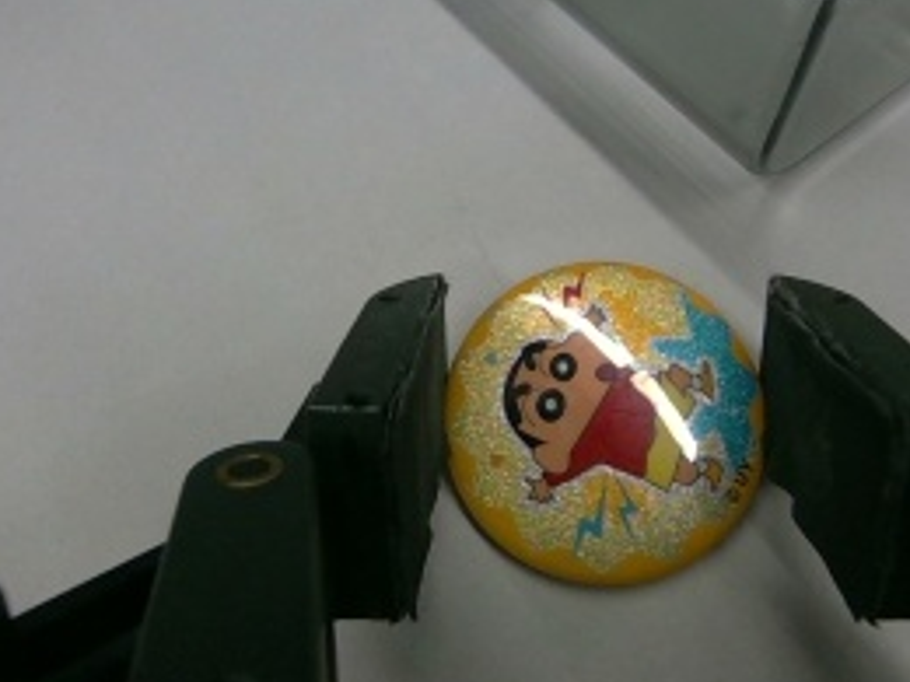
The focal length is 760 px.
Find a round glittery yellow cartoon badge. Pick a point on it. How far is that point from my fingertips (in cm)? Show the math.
Where the fingertips would meet: pixel (597, 330), depth: about 11.2 cm
Round glittery yellow cartoon badge: pixel (603, 396), depth: about 8.9 cm
Forward = object depth - fingertip depth = 8.9 - 11.2 = -2.3 cm
Right of the fingertips: about -0.1 cm
Down from the fingertips: about 0.6 cm
Distance = sqrt(forward^2 + right^2 + down^2) = sqrt((-2.3)^2 + (-0.1)^2 + 0.6^2) = 2.4 cm
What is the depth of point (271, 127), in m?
0.14
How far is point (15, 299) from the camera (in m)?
0.12
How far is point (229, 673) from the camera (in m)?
0.04
